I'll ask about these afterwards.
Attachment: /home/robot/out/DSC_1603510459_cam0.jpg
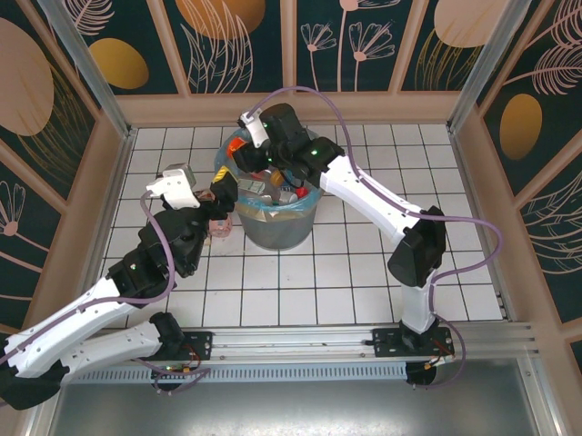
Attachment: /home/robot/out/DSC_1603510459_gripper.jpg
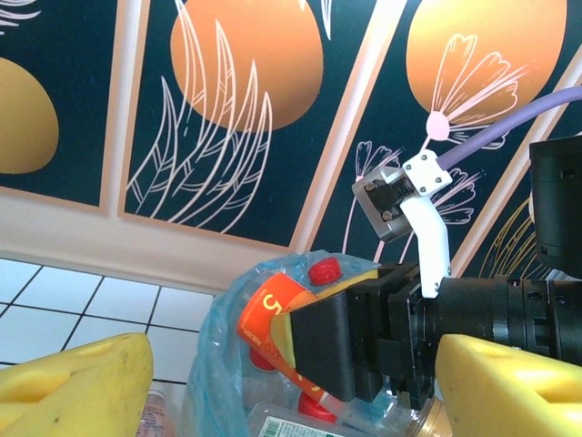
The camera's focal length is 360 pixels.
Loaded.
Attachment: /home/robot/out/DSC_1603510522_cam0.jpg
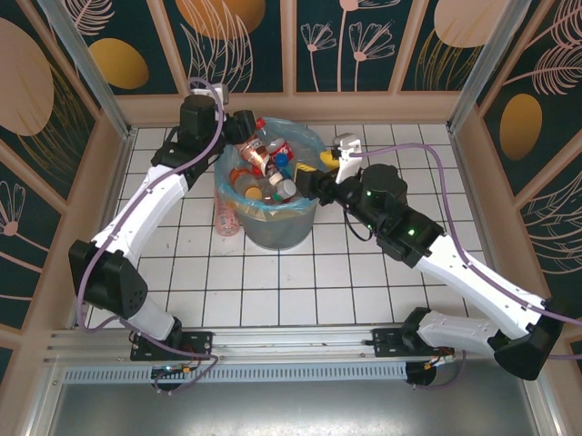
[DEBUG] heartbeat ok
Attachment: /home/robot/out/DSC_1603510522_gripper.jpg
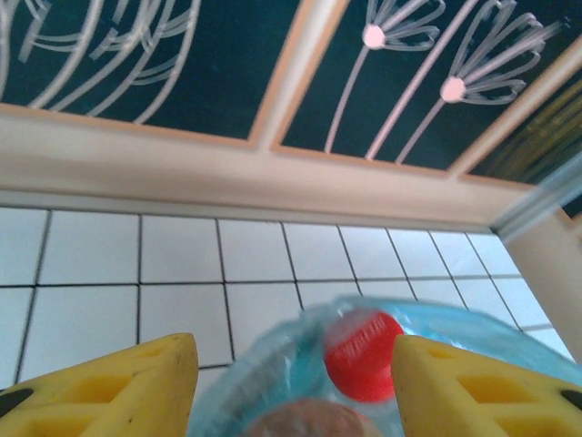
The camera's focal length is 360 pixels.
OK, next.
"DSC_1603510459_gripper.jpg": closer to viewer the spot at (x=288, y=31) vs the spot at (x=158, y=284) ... spot at (x=288, y=31)
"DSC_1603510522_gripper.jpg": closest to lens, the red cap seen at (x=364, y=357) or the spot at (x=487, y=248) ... red cap seen at (x=364, y=357)
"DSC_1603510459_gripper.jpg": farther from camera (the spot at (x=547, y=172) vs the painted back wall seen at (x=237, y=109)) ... painted back wall seen at (x=237, y=109)
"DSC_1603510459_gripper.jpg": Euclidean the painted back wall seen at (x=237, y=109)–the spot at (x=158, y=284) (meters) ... 0.350
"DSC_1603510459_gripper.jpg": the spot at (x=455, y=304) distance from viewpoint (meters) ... 0.185
